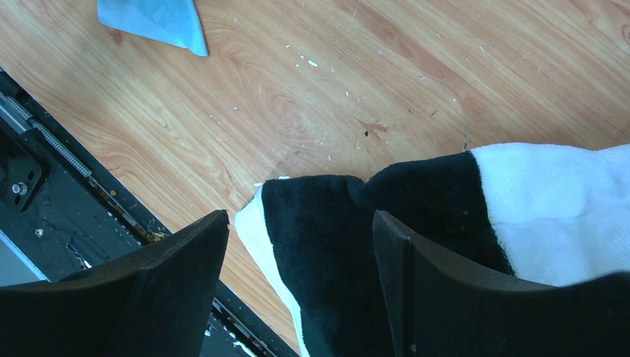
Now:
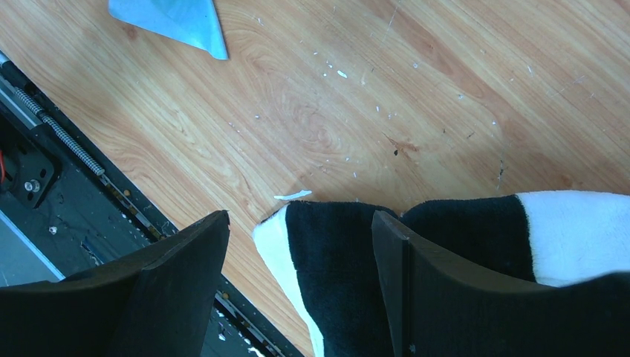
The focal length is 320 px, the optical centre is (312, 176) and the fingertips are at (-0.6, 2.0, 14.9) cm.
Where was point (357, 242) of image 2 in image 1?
[327, 208]
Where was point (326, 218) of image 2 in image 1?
[298, 189]
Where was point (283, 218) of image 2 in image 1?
[259, 196]
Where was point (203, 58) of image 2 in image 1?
[185, 57]
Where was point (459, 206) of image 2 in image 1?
[419, 165]
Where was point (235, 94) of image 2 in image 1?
[215, 88]
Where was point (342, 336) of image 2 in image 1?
[314, 295]
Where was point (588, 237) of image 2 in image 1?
[534, 181]
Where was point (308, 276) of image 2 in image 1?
[283, 246]
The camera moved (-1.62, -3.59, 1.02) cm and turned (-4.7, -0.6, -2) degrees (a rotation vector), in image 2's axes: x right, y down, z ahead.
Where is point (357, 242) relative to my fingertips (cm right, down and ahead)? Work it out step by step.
Same point in image 1: (327, 208)
Lens distortion: small
Corrected for the turn = (327, 208) rotated by (4.7, 0.6, 2) degrees = (330, 182)
Parallax in y = 182 - 242 = -60 px
Pixels from centre = 182 - 176 = 6 px
Depth = (focal length * move down - pixels from centre * move ahead) / parallax = (320 * (-3.59) - 6 * 1.02) / (-60) = (-1148.8 - 6.12) / (-60) = -1154.92 / (-60) = 19.2 cm
Right of the camera = (x - centre x) * depth / focal length = (357 - 312) * 19.2 / 320 = 2.7 cm
Down from the camera = (y - centre y) * depth / focal length = (242 - 176) * 19.2 / 320 = 4.0 cm
Offset = (right, down, depth) - fingertips = (2.7, 4.0, 19.2) - (-0.6, 2.0, 14.9) = (3.3, 2.0, 4.3) cm
If I closed now, would that point be between the fingertips? no
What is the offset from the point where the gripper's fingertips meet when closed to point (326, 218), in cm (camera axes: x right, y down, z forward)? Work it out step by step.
Same point in image 1: (298, 189)
Lens distortion: small
Corrected for the turn = (298, 189) rotated by (4.7, 0.6, 2) degrees = (301, 162)
Parallax in y = 162 - 218 = -56 px
Pixels from centre = 162 - 176 = -14 px
Depth = (focal length * move down - pixels from centre * move ahead) / parallax = (320 * (-3.59) - (-14) * 1.02) / (-56) = (-1148.8 - (-14.28)) / (-56) = -1134.52 / (-56) = 20.3 cm
Right of the camera = (x - centre x) * depth / focal length = (326 - 312) * 20.3 / 320 = 0.9 cm
Down from the camera = (y - centre y) * depth / focal length = (218 - 176) * 20.3 / 320 = 2.7 cm
Offset = (right, down, depth) - fingertips = (0.9, 2.7, 20.3) - (-0.6, 2.0, 14.9) = (1.5, 0.7, 5.4) cm
If I closed now, would that point be between the fingertips? no
